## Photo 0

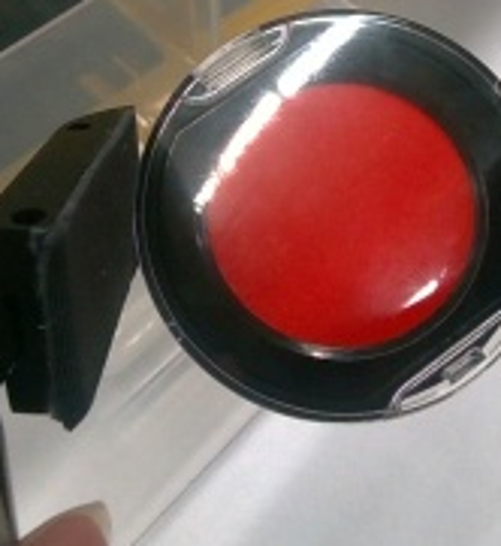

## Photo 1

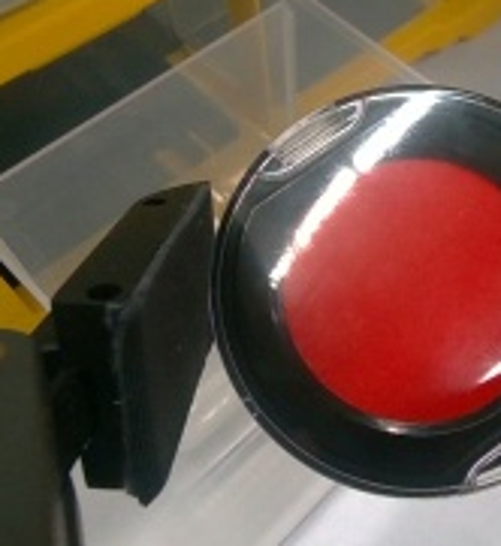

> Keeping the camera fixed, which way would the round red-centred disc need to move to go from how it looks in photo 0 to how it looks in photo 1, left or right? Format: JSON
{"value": "right"}
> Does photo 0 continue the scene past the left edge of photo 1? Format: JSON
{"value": "no"}
